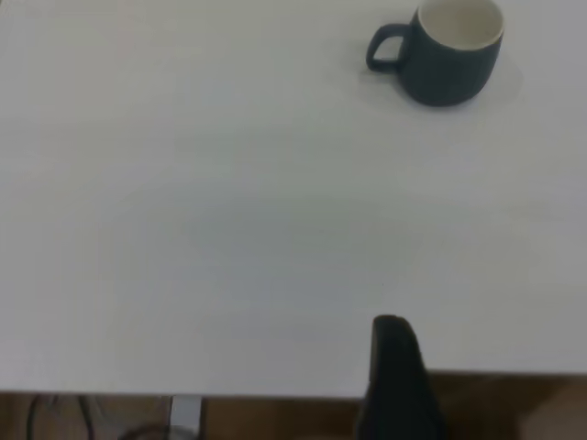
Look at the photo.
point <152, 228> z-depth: 50.9 centimetres
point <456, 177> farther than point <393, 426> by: 45.3 centimetres
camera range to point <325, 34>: 61.0 centimetres
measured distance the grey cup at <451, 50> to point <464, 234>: 16.3 centimetres
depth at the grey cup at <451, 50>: 49.5 centimetres
